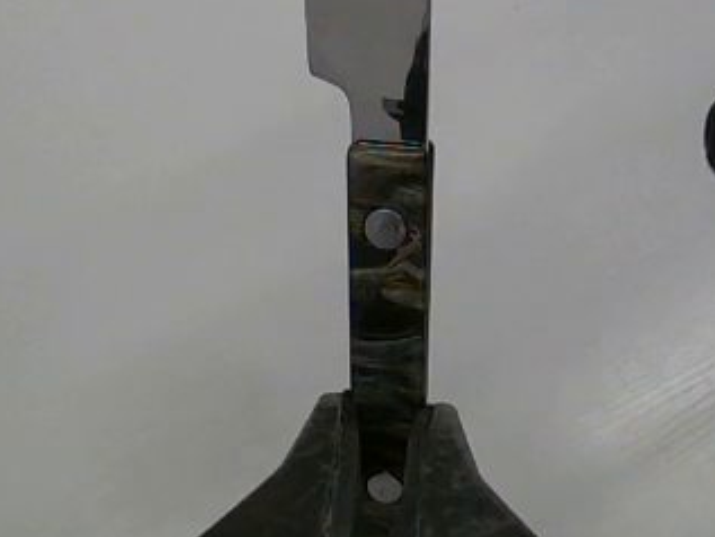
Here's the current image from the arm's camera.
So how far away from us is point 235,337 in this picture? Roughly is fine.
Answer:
It's about 17 in away.
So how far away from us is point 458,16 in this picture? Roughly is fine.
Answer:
It's about 20 in away.
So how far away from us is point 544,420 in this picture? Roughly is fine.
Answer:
It's about 16 in away.
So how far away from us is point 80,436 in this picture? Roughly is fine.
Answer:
It's about 16 in away.
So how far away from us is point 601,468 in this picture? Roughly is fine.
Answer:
It's about 15 in away.
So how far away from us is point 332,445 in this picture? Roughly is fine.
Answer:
It's about 5 in away.
